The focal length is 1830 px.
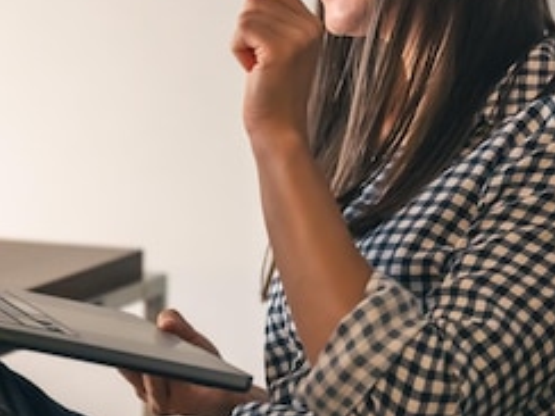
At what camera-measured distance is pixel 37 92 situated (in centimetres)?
311

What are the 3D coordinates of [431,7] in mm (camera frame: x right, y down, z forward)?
(134, -175, 1609)

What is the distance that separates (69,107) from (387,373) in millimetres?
1875

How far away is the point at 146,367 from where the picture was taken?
1333 mm

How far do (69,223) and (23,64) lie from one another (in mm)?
283

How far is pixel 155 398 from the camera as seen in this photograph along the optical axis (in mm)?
1644

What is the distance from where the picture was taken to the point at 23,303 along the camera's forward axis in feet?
5.22

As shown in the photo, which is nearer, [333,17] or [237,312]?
[333,17]

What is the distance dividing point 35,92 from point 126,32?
0.20 meters

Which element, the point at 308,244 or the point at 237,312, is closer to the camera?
the point at 308,244

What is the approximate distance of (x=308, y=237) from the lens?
4.52ft

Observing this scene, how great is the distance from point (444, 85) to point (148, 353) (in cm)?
39

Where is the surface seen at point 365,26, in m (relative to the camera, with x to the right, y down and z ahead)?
(0.08, -0.17, 1.73)

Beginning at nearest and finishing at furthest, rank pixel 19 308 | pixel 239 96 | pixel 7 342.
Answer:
pixel 7 342, pixel 19 308, pixel 239 96

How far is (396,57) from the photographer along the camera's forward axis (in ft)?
5.38

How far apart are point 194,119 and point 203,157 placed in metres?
0.07

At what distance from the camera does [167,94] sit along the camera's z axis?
303cm

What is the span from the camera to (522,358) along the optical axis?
130 cm

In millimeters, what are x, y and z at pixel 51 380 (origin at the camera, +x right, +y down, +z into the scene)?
(-403, 308, 3249)

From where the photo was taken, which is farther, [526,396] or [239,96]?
[239,96]

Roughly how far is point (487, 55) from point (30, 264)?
2.50 ft

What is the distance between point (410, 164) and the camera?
5.13ft

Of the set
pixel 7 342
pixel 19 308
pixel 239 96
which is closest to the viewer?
pixel 7 342
